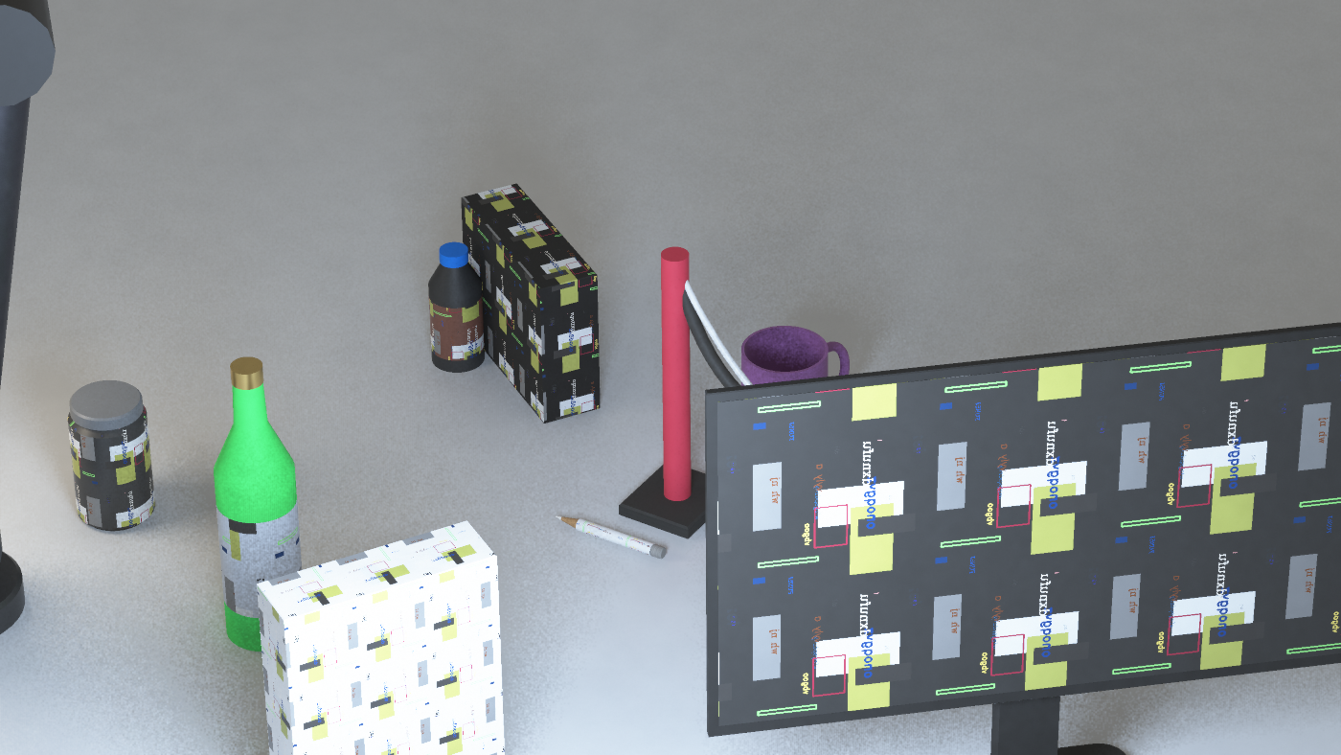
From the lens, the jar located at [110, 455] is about 14.0 feet away.
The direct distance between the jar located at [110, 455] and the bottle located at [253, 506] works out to 0.9 feet.
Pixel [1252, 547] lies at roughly 12.5 feet from the camera.
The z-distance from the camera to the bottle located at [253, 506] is 13.3 feet.
